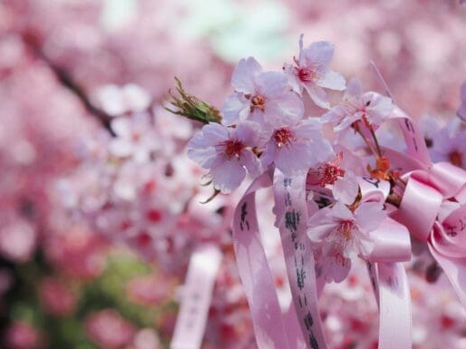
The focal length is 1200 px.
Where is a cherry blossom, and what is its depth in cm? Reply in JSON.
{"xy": [260, 95], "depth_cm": 56.9}
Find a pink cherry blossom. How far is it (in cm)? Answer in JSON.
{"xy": [344, 235], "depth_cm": 58.4}
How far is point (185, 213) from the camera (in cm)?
91.0
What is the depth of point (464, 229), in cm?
62.6
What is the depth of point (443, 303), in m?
0.914
